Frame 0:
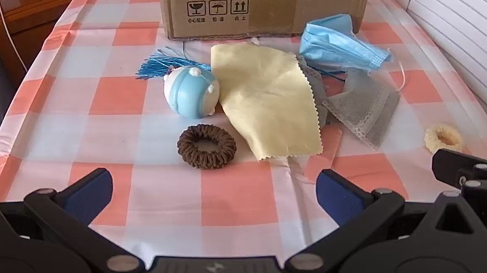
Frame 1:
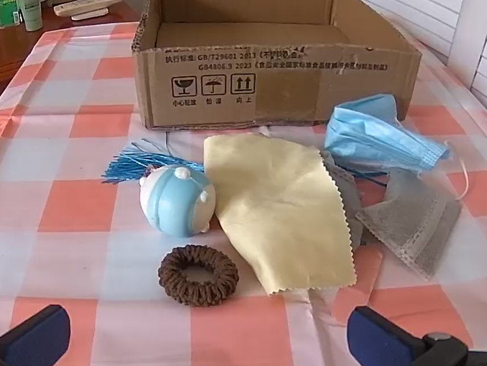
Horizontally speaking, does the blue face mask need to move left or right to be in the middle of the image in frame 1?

left

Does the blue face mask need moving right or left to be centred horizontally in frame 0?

left

